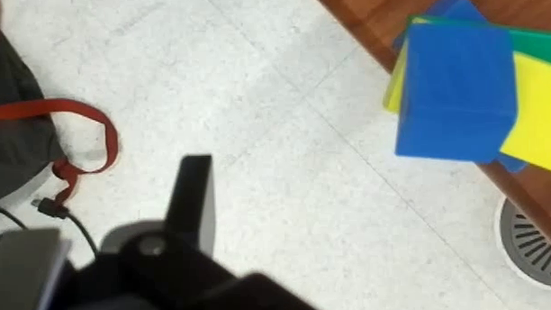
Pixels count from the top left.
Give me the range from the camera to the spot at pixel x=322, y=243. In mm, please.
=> 1133 mm
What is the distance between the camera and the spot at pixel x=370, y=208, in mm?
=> 1102 mm
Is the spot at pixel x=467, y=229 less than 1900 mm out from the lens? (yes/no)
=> yes
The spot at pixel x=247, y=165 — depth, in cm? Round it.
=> 110 cm
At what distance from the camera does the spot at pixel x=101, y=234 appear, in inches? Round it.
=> 46 in
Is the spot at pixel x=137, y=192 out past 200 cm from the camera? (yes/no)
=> no
